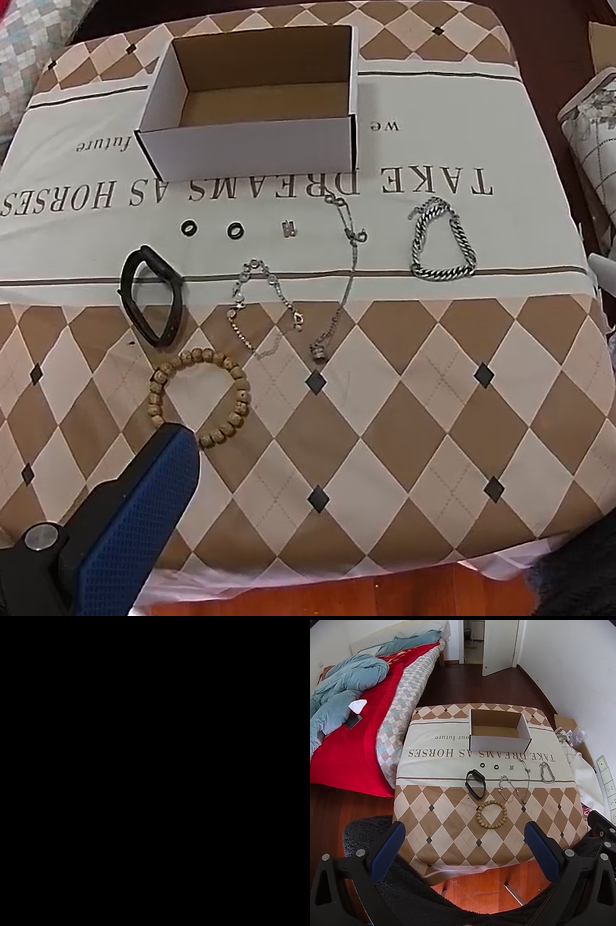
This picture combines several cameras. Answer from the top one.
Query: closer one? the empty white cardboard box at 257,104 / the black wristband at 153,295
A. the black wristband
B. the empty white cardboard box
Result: A.
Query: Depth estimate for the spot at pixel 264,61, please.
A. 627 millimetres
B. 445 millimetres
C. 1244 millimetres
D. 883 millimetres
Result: B.
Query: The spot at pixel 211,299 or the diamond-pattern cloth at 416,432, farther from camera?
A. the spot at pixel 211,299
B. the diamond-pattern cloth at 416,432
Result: A.
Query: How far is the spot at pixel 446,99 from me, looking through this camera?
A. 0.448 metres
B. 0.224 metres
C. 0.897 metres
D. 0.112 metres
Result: A.
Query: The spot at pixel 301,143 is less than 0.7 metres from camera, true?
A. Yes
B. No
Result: A.
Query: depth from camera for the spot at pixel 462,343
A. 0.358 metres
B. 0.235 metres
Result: A.
